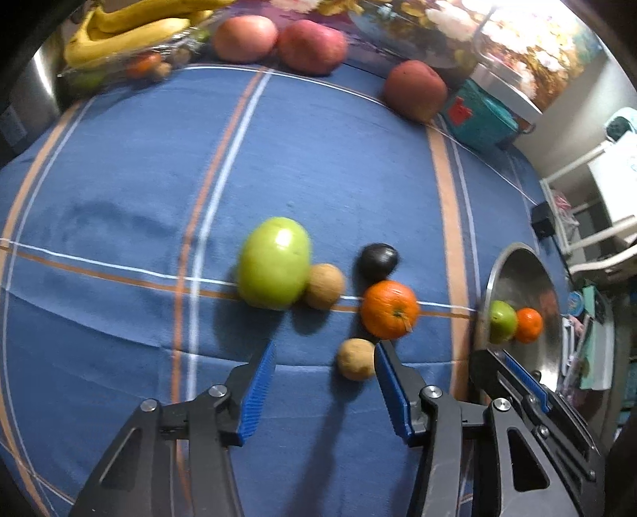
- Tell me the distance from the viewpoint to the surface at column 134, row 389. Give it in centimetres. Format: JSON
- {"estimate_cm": 10.2}
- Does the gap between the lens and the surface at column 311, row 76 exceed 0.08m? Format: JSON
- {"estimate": true}
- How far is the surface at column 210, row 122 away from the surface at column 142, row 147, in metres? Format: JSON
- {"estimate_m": 0.060}
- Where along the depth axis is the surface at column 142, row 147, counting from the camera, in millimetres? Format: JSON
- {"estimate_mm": 131}
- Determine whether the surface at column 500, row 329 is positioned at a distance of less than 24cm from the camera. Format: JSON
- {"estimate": true}
